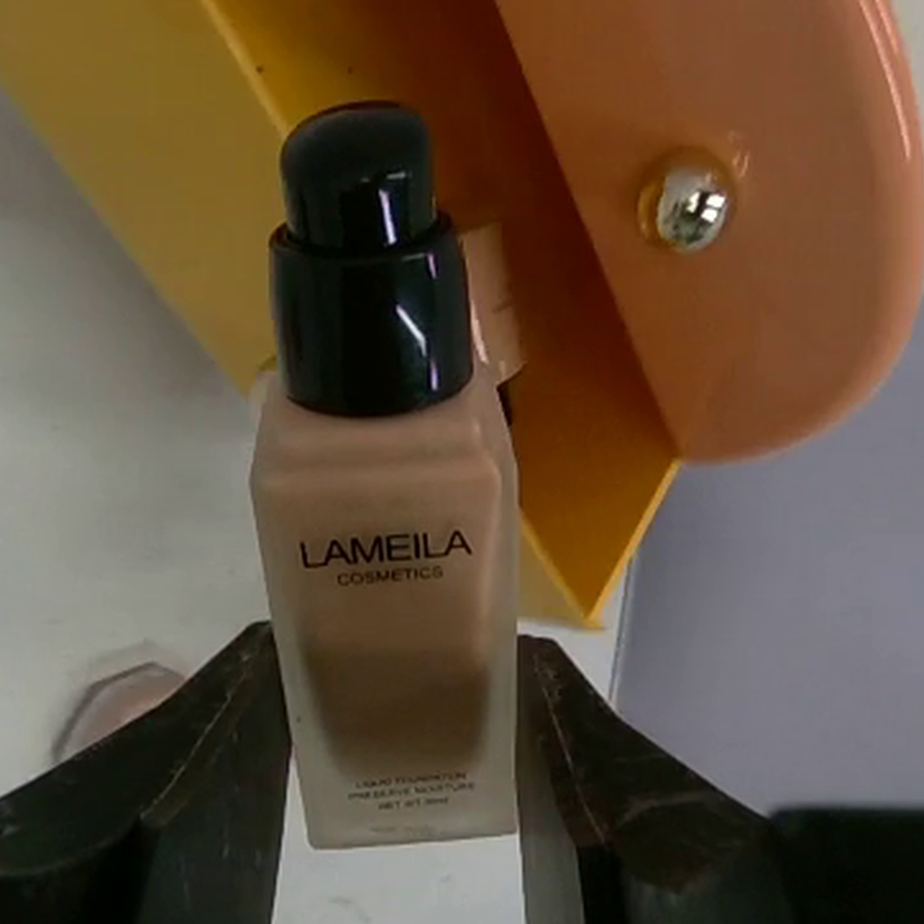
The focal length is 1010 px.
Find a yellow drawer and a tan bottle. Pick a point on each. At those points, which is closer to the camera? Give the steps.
Yellow drawer: pixel (162, 44), depth ~ 18.2 cm
Tan bottle: pixel (385, 474), depth ~ 11.3 cm
Depths: 11.3 < 18.2
Closer: tan bottle
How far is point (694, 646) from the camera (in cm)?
69.1
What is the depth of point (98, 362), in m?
0.357
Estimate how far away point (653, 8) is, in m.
0.189
